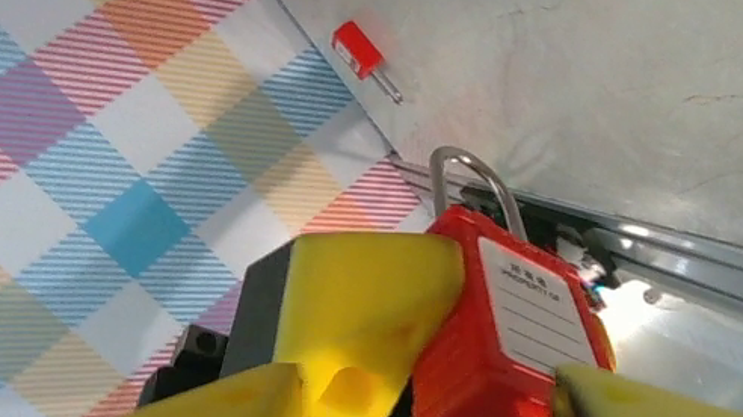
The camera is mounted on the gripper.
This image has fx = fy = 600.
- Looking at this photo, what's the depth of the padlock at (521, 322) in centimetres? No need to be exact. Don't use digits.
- eleven centimetres
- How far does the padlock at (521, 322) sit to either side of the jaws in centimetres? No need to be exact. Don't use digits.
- right: two centimetres
